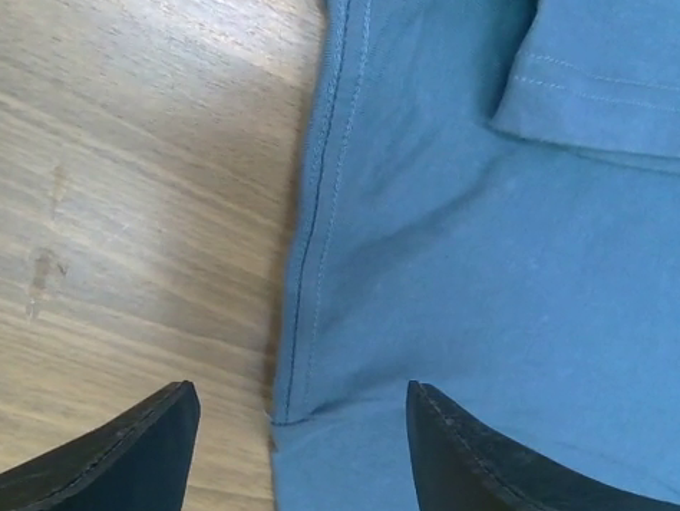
[request] For alignment with the cloth at (498, 249), what lateral step should the arm take, in cm?
[reply] Right by 6.4 centimeters
[request] how far away is the cloth at (498, 249) from the camera in this shot
Use cm.
[reply] 18.5 centimeters
